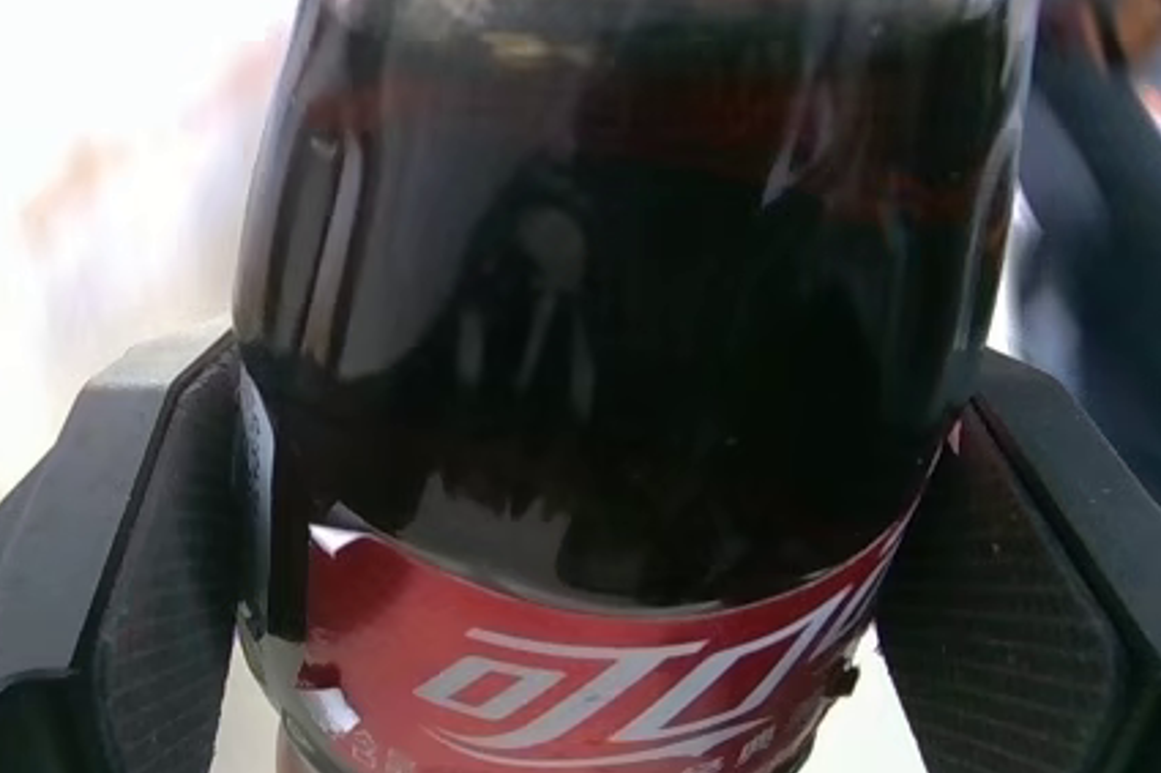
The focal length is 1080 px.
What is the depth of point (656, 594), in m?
0.06
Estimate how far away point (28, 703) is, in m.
0.06
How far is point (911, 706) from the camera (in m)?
0.08
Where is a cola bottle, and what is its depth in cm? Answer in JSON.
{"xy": [539, 533], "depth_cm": 6.3}
